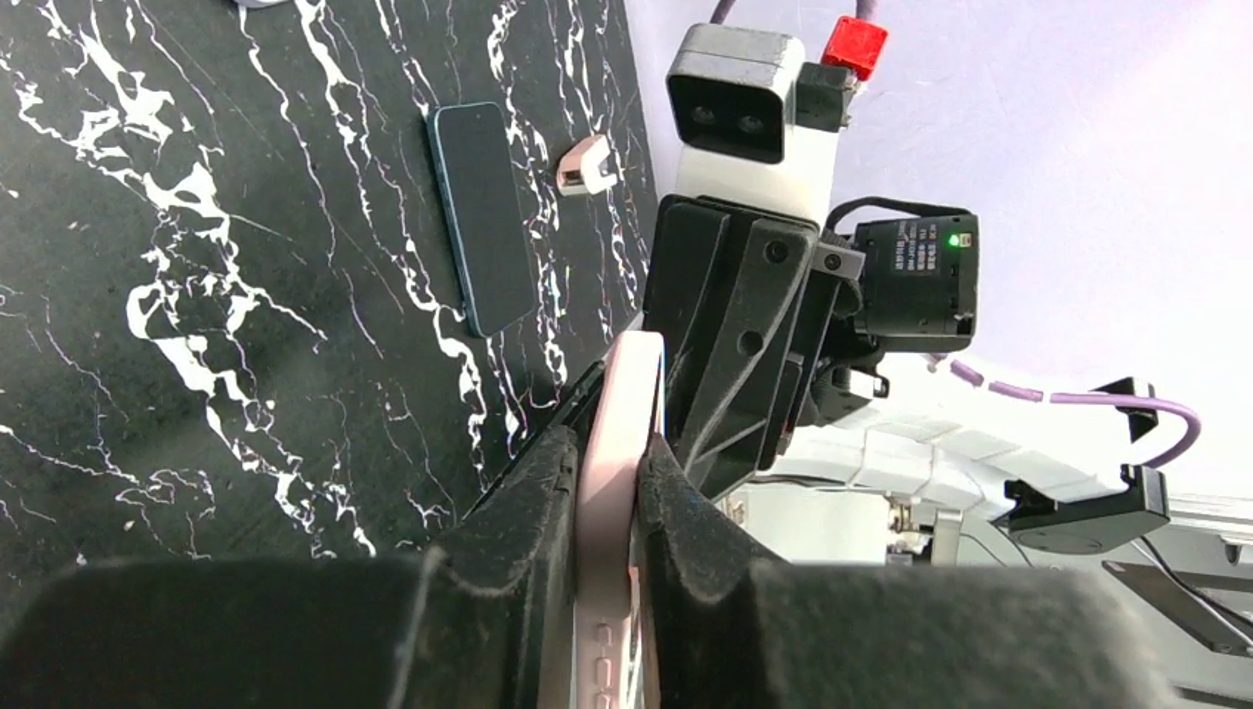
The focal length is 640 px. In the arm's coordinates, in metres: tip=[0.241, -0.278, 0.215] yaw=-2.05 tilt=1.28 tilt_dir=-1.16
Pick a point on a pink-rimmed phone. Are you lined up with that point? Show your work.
Pink-rimmed phone: pixel (628, 412)
Where the gripper would land if it went straight down: (117, 397)
Error right in the picture ~ -0.010 m, after correcting for the viewing angle (in raw pixels, the point is right of the landing spot)
Error up in the picture ~ 0.007 m, after correcting for the viewing angle (in raw pixels, the point is below the landing spot)
Picture right, in the arm's axes = (cos(yaw), sin(yaw)) = (cos(-2.05), sin(-2.05)) = (-0.461, -0.887)
Picture up, in the arm's axes = (-sin(yaw), cos(yaw)) = (0.887, -0.461)
Move = error right * picture right + error up * picture up = -0.010 * (-0.461, -0.887) + 0.007 * (0.887, -0.461) = (0.011, 0.006) m
Target = tip + move = (0.241, -0.278) + (0.011, 0.006) = (0.252, -0.272) m
Distance to move = sqrt(0.011**2 + 0.006**2) = 0.013 m
Lined up (within 0.02 m)? 0.013 < 0.02, so yes
